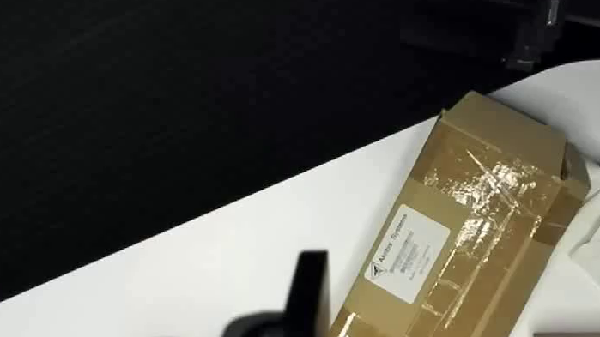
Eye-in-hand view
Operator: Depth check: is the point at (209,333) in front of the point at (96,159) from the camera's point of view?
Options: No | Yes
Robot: Yes
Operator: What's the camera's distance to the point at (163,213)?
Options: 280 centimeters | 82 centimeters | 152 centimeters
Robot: 152 centimeters
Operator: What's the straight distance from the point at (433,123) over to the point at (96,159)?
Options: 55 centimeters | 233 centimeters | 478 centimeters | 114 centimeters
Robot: 114 centimeters
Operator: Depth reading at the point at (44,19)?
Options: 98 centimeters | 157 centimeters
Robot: 157 centimeters
